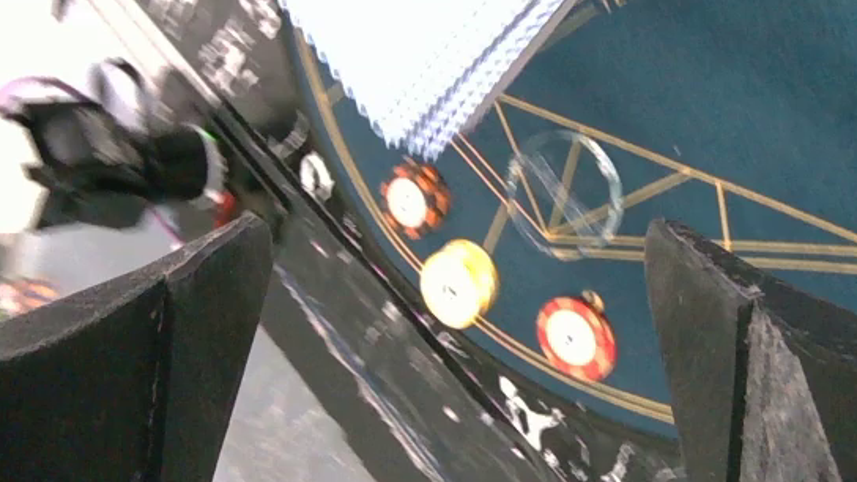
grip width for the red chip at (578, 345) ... 4 cm
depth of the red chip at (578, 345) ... 35 cm
